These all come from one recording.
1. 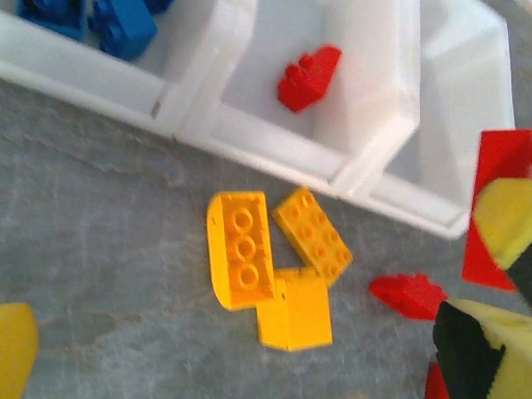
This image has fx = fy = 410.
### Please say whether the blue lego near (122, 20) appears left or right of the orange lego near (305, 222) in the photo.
left

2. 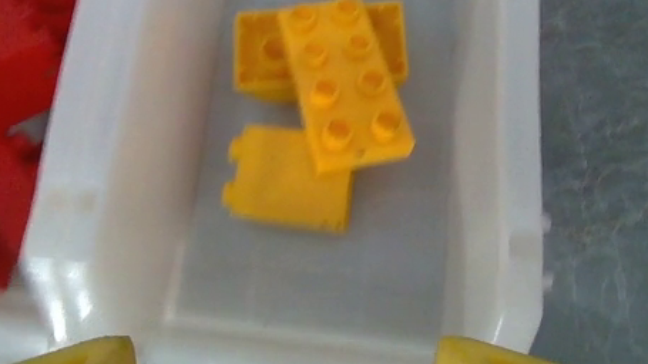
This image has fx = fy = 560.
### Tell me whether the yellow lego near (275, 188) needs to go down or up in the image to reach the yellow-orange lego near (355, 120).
up

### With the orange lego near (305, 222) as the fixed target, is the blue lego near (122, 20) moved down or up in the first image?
down

